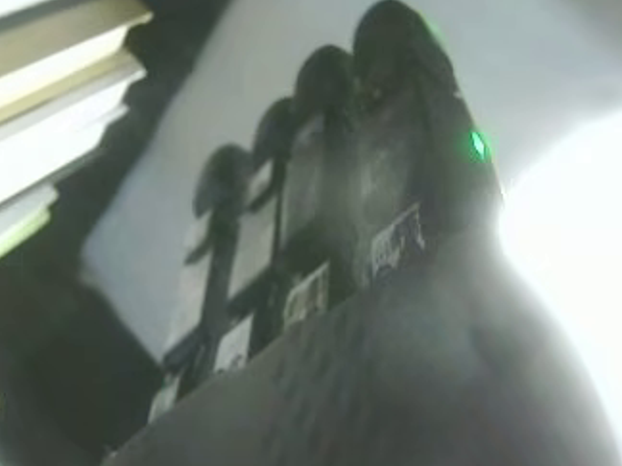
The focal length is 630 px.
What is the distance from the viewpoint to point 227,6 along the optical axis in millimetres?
405

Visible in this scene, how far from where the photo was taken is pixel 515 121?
35.7 centimetres

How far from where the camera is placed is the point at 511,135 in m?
0.36

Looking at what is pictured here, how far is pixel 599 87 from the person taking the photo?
1.096 ft

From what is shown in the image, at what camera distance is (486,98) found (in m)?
0.36

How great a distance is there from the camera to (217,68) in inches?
16.95

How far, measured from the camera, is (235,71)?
0.42 meters

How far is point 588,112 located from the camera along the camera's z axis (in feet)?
1.12

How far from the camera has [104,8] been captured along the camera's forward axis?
0.30 meters
